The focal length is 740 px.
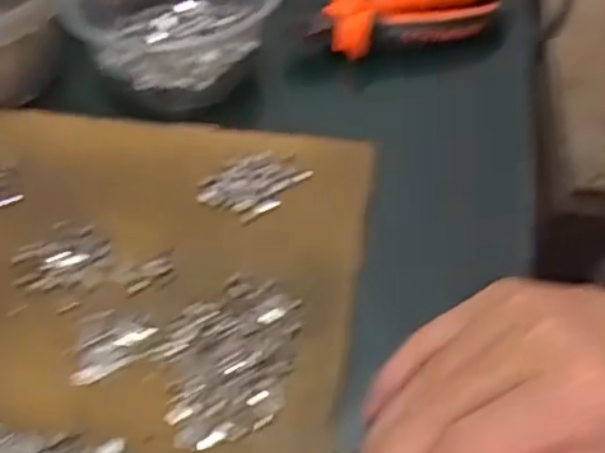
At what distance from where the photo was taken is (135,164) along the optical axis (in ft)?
1.408

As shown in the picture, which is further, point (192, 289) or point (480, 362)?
point (192, 289)

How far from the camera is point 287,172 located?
424 mm

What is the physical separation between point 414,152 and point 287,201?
174 millimetres

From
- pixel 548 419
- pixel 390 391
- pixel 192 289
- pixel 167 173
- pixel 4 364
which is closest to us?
pixel 548 419

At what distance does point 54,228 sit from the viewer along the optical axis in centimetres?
39.5

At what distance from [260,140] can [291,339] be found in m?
0.143

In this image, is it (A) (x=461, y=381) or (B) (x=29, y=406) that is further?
(B) (x=29, y=406)

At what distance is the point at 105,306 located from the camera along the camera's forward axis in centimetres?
35.8

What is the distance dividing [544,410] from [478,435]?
2.3cm

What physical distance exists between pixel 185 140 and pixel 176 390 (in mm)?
170

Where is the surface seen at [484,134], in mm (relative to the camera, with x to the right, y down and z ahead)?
(127, -63, 548)

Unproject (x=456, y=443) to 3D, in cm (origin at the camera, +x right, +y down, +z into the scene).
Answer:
(5.2, 7.4, 25.1)

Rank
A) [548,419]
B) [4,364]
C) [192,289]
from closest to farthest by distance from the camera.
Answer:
1. [548,419]
2. [4,364]
3. [192,289]

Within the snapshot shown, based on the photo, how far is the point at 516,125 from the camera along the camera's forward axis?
1.786ft

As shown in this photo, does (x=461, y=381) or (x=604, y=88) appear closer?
(x=461, y=381)

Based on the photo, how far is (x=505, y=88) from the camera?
21.28 inches

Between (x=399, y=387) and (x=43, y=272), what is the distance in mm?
194

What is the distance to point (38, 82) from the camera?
46.4 centimetres

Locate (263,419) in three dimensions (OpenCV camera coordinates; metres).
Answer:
(-0.018, 0.085, 0.319)

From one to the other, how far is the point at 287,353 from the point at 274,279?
0.046 m

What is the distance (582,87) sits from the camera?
1.744ft

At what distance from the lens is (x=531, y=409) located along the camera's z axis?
248 mm
